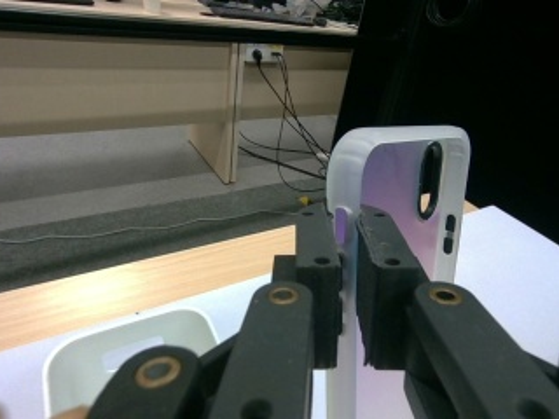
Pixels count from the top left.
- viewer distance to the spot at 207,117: 1.6 m.
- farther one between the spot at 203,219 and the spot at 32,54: The spot at 203,219.
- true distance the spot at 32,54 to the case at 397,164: 1.4 m.
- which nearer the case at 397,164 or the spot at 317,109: The case at 397,164.
